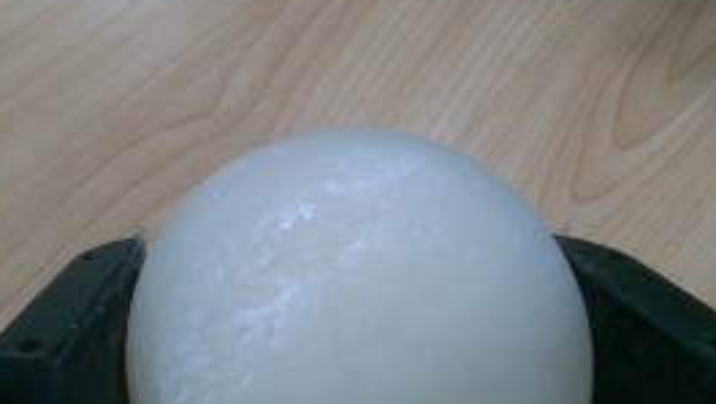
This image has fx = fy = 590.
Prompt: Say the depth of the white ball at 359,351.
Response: about 6.9 cm

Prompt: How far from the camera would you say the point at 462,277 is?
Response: about 7.4 cm

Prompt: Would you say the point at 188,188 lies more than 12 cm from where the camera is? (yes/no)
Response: yes

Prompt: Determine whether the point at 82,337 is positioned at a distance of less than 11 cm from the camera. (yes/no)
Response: yes

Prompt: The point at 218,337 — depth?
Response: about 7.0 cm

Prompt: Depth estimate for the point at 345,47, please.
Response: about 22.5 cm

